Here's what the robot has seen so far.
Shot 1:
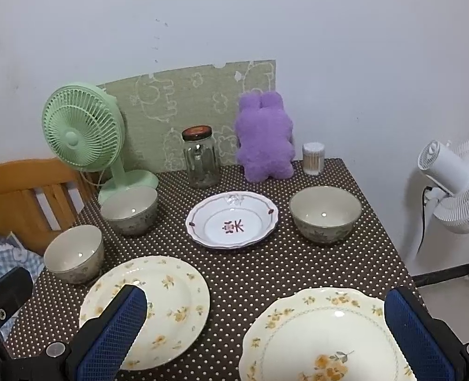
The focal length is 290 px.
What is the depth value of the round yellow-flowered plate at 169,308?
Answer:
Somewhere near 15.3 in.
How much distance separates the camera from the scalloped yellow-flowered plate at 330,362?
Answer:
The scalloped yellow-flowered plate at 330,362 sits about 11.2 in away.
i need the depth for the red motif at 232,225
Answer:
It's roughly 21.6 in from the lens.
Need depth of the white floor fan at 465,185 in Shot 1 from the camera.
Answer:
Close to 22.6 in.
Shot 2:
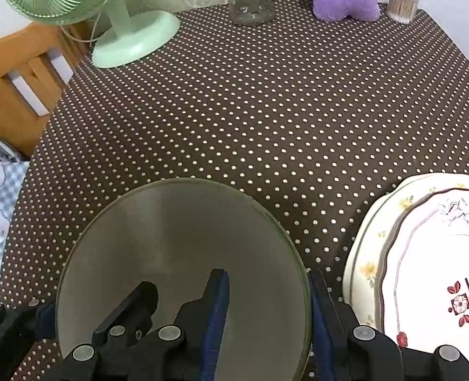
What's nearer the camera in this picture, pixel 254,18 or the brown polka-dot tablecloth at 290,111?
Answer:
The brown polka-dot tablecloth at 290,111 is nearer the lens.
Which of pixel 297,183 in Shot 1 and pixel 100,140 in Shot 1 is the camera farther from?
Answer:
Pixel 297,183 in Shot 1 is further away.
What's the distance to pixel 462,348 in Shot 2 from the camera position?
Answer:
I'd say 5.4 in.
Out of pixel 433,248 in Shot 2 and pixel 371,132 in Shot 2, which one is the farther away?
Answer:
Pixel 371,132 in Shot 2 lies farther out.
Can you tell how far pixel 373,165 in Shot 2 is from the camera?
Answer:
That's 10.1 in.
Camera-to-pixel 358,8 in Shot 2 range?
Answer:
14.4 in from the camera.
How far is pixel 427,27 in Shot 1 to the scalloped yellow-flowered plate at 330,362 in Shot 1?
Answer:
Approximately 32.4 in.
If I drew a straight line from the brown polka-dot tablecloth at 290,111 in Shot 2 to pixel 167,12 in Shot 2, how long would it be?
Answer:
About 13.5 in, straight-line.
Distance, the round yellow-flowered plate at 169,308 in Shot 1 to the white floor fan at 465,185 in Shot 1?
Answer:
Approximately 29.4 in.
